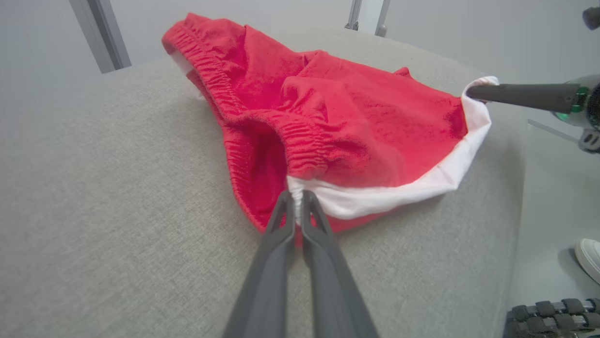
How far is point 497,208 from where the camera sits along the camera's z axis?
198mm

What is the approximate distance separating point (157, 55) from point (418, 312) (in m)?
0.718

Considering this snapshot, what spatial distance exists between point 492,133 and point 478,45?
2.539 feet

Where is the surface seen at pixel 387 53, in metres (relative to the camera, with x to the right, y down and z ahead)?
(0.151, -0.201, 0.406)

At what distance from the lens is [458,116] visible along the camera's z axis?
24.3cm

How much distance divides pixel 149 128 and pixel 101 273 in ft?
0.393

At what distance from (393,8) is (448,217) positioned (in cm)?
108.0

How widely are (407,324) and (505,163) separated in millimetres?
216

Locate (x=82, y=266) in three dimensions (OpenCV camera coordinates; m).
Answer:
(-0.110, 0.049, 0.117)

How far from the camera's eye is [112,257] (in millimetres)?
122

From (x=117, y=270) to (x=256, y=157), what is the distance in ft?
0.300

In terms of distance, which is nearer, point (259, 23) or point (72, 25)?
point (72, 25)

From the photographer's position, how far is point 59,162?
164 millimetres

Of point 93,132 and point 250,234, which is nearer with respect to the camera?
point 250,234

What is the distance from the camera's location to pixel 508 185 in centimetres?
22.1

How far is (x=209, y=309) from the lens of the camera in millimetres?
115

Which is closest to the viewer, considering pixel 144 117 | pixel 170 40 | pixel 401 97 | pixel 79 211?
pixel 79 211

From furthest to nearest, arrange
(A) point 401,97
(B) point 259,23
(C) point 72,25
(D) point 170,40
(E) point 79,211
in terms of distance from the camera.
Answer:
(B) point 259,23, (C) point 72,25, (A) point 401,97, (D) point 170,40, (E) point 79,211

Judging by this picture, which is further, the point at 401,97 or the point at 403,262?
the point at 401,97

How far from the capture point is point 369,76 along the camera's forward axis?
251 millimetres

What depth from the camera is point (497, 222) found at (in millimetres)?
188

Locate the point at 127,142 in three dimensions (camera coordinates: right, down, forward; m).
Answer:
(-0.134, -0.021, 0.183)

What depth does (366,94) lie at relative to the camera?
206 mm
